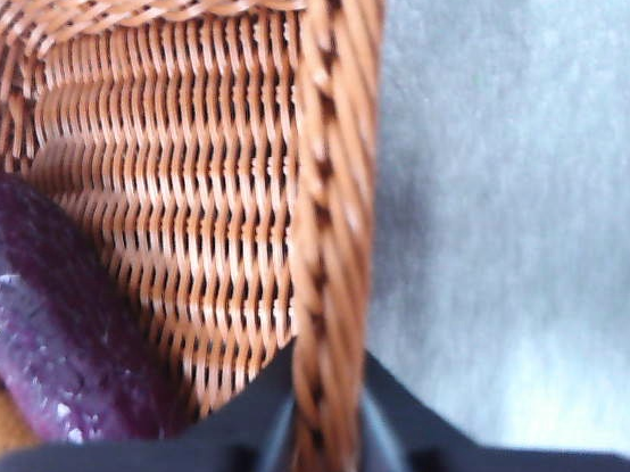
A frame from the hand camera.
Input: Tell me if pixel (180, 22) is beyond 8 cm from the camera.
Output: yes
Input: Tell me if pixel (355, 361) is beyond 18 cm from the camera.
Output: no
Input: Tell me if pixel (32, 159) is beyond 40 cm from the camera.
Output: no
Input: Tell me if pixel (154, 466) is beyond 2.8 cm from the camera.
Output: yes
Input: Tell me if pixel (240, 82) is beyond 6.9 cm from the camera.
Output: yes
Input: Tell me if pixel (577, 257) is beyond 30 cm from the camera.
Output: no
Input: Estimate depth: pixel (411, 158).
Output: 15 cm
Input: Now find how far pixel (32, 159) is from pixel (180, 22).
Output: 9 cm
